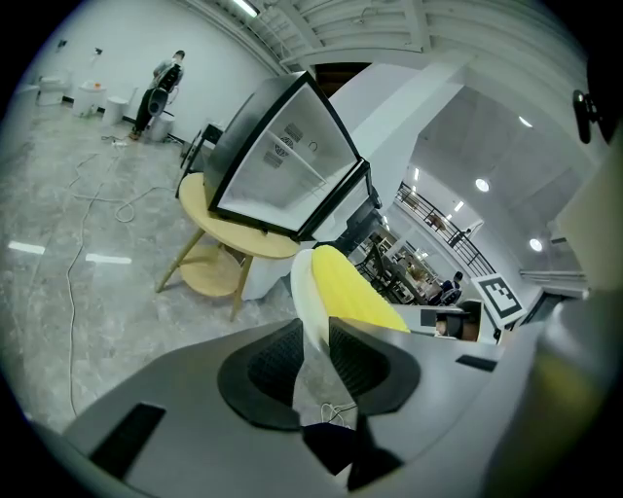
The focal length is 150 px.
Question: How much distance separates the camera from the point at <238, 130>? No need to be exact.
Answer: Seen from the camera, the point at <238, 130> lies at a depth of 0.35 m.

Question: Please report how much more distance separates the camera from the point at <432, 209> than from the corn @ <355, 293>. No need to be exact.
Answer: Measured from the camera, the point at <432, 209> sits behind the corn @ <355, 293> by 4.87 m.

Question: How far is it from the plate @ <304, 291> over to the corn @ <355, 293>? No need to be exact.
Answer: The segment joining the plate @ <304, 291> and the corn @ <355, 293> has a length of 0.05 m.

